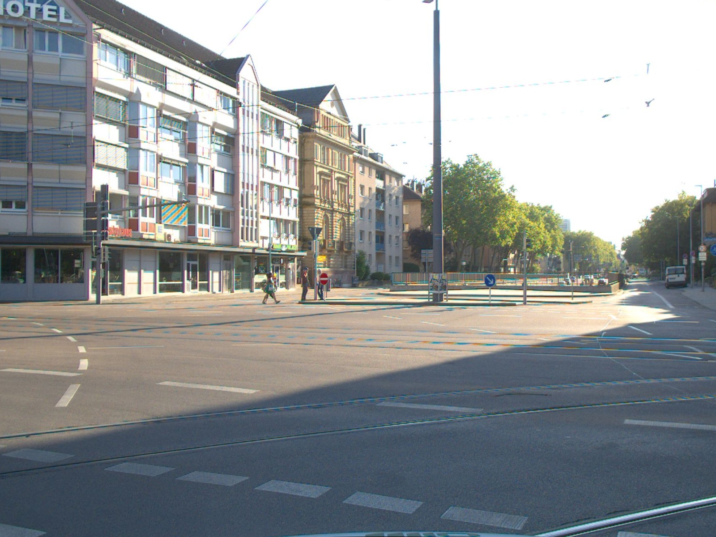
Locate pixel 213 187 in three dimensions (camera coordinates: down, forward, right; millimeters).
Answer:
(-6262, 58715, -11645)

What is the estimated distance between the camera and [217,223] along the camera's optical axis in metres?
62.1

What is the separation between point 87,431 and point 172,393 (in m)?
2.00

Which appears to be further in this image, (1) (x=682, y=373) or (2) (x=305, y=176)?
(2) (x=305, y=176)

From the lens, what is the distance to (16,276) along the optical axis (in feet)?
165

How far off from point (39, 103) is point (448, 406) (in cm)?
4281

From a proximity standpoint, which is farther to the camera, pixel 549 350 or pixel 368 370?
pixel 549 350

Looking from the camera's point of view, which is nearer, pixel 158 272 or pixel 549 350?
pixel 549 350

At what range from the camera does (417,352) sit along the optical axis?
14.0m

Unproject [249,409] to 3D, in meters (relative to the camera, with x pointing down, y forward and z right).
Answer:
(1.51, 8.17, -1.22)

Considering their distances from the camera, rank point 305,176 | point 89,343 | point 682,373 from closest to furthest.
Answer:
point 682,373 < point 89,343 < point 305,176

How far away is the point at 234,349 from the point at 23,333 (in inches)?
305

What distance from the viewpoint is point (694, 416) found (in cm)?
763

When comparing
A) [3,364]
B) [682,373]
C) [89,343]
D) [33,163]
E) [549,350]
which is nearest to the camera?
[682,373]

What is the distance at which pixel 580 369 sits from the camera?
11.3 metres

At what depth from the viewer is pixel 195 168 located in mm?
55808

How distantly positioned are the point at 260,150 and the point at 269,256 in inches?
357

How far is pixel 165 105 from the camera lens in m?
52.3

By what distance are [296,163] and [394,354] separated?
60667 millimetres

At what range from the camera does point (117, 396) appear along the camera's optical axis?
895 cm

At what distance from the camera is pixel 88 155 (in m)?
45.2

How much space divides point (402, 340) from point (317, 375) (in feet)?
20.2

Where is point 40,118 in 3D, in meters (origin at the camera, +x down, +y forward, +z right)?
(-8.58, 44.11, -19.09)
